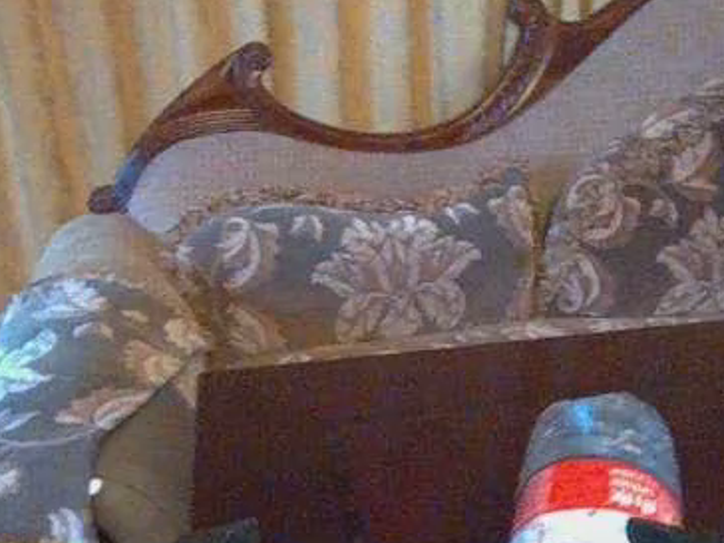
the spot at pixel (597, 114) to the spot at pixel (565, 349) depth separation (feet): 3.7
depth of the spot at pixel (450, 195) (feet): 5.0
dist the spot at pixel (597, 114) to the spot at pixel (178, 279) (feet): 3.0
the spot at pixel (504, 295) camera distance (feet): 4.9
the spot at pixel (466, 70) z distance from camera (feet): 7.1
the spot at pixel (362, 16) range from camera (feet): 6.9
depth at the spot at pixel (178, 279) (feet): 4.5
